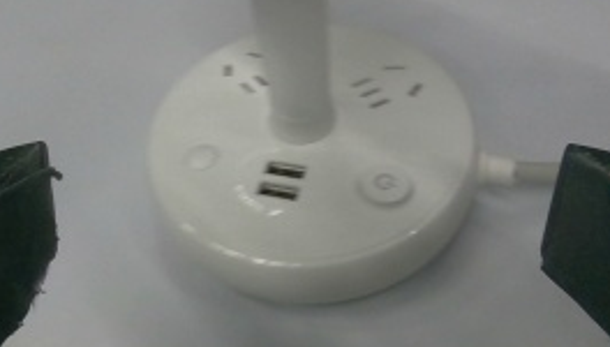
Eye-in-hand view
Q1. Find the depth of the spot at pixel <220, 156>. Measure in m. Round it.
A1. The spot at pixel <220, 156> sits 0.17 meters from the camera.

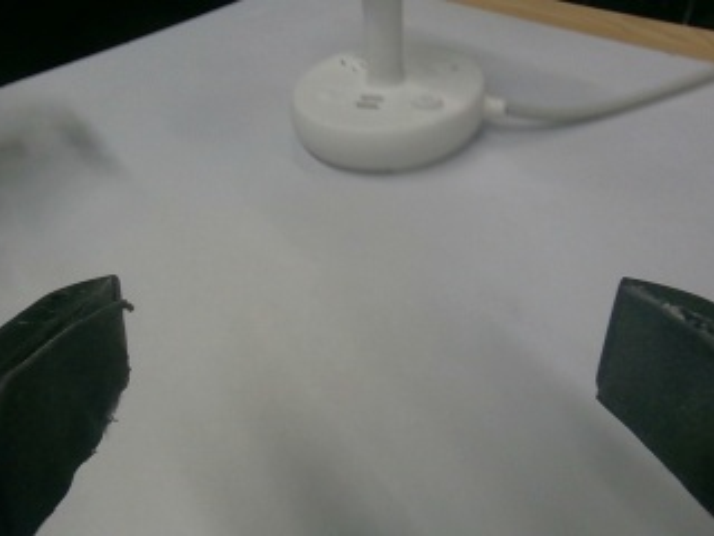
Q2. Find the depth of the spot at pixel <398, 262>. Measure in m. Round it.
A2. The spot at pixel <398, 262> sits 0.23 meters from the camera.

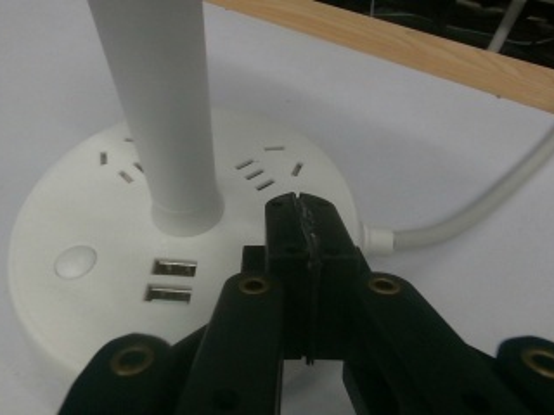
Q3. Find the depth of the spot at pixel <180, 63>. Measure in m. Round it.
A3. The spot at pixel <180, 63> sits 0.08 meters from the camera.

